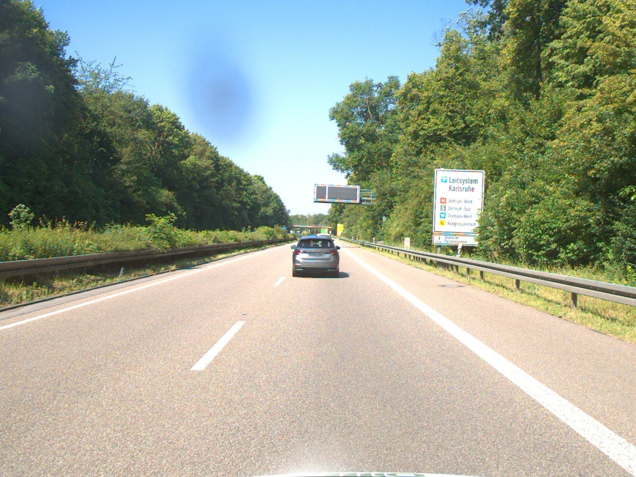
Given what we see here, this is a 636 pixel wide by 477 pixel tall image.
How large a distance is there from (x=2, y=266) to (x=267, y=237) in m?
66.0

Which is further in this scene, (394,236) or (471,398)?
(394,236)

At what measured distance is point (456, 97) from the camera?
5761 centimetres

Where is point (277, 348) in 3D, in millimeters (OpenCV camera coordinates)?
(-545, 1403, 8653)

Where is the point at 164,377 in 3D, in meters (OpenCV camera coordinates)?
(-1.63, 1.41, 6.88)

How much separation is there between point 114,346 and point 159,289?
882 centimetres

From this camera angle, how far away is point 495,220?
23701 mm

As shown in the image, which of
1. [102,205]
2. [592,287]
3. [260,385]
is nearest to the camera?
[260,385]

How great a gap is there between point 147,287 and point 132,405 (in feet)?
39.6

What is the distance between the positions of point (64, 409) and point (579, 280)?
10.5 meters

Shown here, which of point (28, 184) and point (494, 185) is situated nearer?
point (494, 185)

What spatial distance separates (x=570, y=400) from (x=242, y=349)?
13.7ft

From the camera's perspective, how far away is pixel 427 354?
27.0 feet

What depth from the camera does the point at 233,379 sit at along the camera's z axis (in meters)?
6.79

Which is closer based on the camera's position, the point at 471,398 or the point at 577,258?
the point at 471,398

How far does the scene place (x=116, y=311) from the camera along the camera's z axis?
12.4 m

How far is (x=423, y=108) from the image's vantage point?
55746mm

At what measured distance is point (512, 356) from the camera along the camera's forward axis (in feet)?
26.6

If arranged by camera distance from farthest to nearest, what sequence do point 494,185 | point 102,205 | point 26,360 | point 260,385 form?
point 102,205 > point 494,185 > point 26,360 > point 260,385

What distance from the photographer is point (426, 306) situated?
1373 centimetres

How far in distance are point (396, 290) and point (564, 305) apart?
5.06 meters

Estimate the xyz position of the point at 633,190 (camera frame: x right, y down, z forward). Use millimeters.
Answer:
(8382, -1226, 16788)

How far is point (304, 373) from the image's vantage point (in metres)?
7.05
